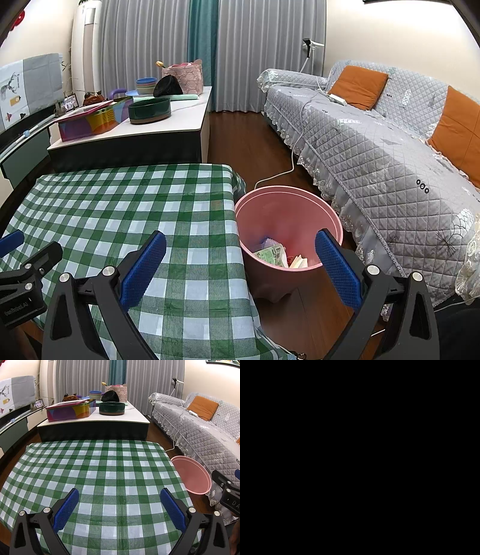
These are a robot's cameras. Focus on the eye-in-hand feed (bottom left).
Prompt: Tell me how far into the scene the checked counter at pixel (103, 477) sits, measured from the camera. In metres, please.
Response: 0.299 m

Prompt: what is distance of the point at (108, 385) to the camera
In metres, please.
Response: 1.718 m

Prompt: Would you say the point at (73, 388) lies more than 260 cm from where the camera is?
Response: no

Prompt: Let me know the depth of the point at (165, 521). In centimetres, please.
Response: 19.4 cm

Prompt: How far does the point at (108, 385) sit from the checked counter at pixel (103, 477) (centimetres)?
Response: 211.5 cm

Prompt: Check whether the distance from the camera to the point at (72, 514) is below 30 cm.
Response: yes

